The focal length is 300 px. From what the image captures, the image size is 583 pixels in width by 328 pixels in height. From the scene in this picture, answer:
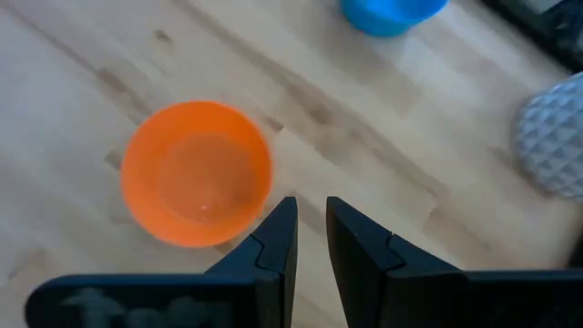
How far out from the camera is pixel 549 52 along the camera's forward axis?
34.7cm

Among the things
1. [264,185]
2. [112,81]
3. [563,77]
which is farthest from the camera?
[563,77]

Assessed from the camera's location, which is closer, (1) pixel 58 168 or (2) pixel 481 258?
(1) pixel 58 168

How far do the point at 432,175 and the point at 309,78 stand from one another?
16.3 centimetres

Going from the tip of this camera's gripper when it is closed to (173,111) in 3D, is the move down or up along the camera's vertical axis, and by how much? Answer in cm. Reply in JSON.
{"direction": "up", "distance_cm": 6.1}

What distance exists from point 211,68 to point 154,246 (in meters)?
0.179

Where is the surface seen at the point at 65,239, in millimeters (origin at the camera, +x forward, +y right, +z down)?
(257, -197, 68)

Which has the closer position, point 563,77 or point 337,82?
point 337,82

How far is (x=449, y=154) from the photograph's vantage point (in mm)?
315

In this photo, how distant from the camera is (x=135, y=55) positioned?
293 millimetres

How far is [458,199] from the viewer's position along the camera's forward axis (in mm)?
307

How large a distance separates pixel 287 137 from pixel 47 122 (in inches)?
8.80

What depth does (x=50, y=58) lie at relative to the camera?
28.2cm

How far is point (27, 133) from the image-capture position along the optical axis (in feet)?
0.880

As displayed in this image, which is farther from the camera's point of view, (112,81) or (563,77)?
(563,77)

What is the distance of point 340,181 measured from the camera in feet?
0.969

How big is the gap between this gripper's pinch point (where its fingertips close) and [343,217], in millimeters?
22

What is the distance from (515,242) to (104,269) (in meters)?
0.400

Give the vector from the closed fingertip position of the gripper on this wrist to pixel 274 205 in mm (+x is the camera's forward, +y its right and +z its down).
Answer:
(175, -25, 23)

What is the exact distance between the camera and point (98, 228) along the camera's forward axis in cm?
26.2

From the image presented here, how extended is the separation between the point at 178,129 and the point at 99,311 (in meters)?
0.253

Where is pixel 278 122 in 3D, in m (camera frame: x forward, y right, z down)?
(0.298, -0.012, -0.040)

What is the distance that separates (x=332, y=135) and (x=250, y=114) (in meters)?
0.084

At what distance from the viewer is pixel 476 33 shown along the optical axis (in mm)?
345

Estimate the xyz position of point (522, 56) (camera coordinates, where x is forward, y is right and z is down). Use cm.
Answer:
(34.7, 27.5, -12.4)

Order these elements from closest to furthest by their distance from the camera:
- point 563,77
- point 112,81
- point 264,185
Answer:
point 264,185 → point 112,81 → point 563,77

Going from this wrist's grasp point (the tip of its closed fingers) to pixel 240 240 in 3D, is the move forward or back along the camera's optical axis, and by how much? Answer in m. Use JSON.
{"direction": "forward", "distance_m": 0.166}
